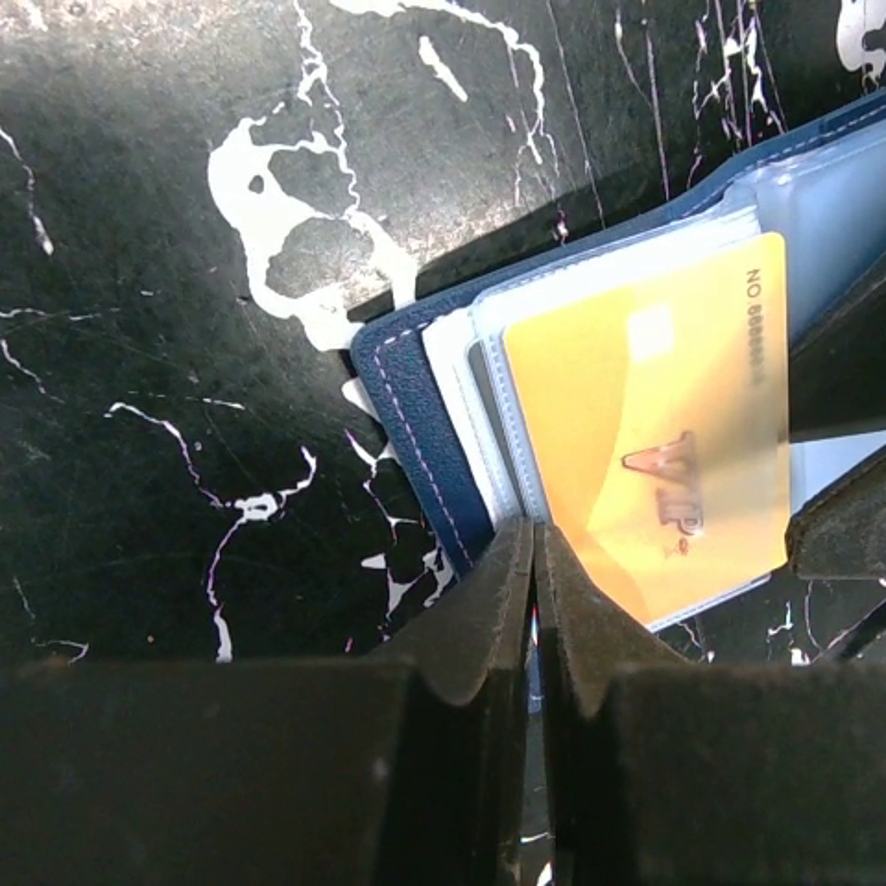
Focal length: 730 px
1. Determine whether the card located at <652, 386> is narrower than 12 cm.
a. No
b. Yes
b
2. Estimate the distance between the camera and the card located at <652, 386>.
a. 22.4 cm
b. 14.0 cm
b
